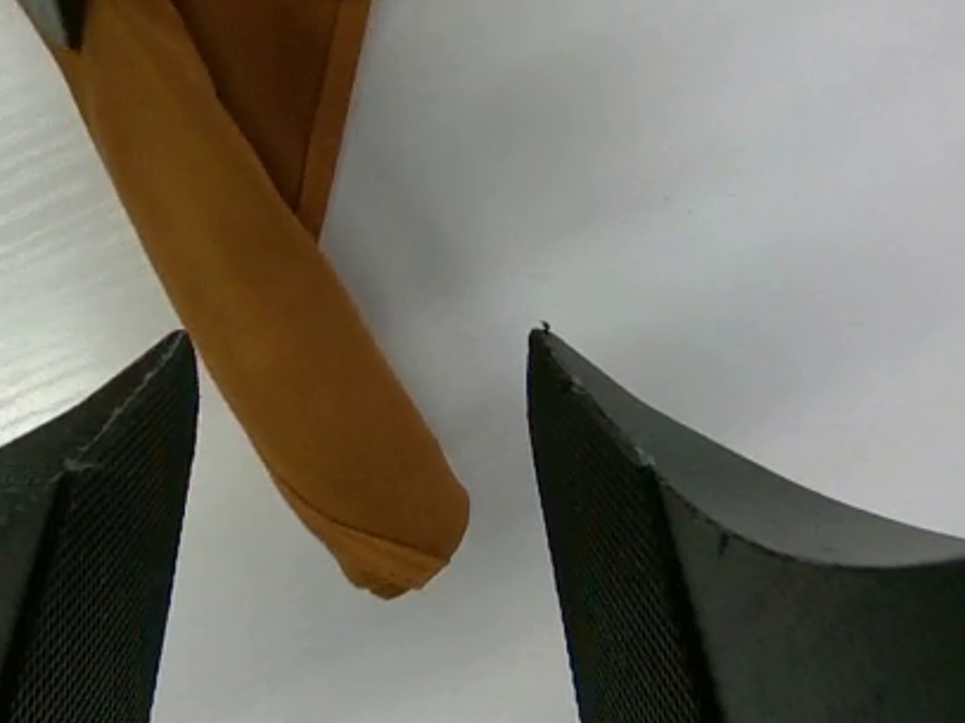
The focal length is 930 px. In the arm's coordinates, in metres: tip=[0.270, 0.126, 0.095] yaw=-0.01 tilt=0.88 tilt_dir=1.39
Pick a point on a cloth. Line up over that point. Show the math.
Cloth: pixel (224, 205)
Going straight down, the gripper lands at: (312, 332)
Offset right in the picture: about -0.018 m
Offset up in the picture: about 0.028 m
Picture right, in the arm's axes = (cos(yaw), sin(yaw)) = (cos(-0.01), sin(-0.01)) = (1.000, -0.010)
Picture up, in the arm's axes = (-sin(yaw), cos(yaw)) = (0.010, 1.000)
Move = offset right * picture right + offset up * picture up = -0.018 * (1.000, -0.010) + 0.028 * (0.010, 1.000) = (-0.018, 0.028) m
Goal = tip + move = (0.270, 0.126) + (-0.018, 0.028) = (0.252, 0.154) m
Distance to move = sqrt((-0.018)^2 + 0.028^2) = 0.033 m
Lined up before the move (within 0.02 m)? 0.033 >= 0.02, so no
